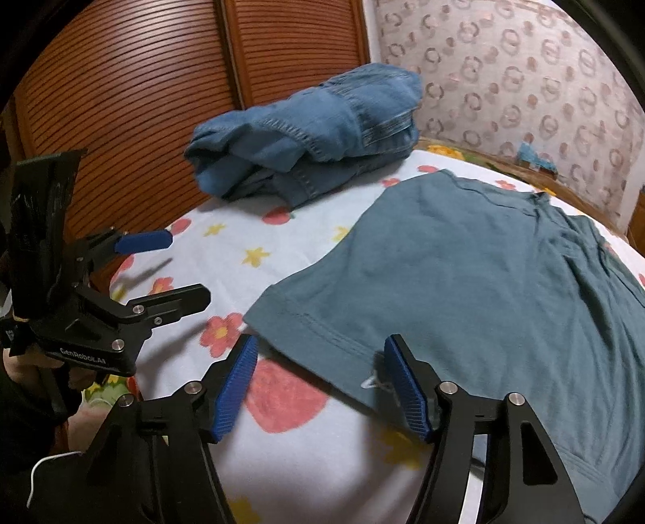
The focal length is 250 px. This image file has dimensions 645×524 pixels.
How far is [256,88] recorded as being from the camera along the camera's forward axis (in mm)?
701

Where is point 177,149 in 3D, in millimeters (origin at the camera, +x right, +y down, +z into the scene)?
(-465, -397, 635)

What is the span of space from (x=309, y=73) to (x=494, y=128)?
1.399 m

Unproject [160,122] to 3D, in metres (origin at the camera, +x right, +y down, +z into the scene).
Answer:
(-0.496, -0.462, 0.546)

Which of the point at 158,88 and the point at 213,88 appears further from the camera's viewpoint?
the point at 213,88

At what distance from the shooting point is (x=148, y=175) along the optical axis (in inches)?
23.72

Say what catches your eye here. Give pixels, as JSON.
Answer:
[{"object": "teal pants", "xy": [463, 282]}]

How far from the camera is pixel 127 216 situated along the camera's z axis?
60.2 centimetres

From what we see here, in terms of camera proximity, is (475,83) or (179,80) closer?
(179,80)

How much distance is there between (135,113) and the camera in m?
0.461

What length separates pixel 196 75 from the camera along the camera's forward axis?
53.7cm

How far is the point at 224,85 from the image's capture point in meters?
0.628

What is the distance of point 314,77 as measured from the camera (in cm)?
82.5

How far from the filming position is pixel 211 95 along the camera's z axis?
0.617 m

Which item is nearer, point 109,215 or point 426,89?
point 109,215

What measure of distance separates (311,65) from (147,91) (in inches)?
26.04

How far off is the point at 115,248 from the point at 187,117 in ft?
2.090

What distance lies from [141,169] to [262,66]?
550mm
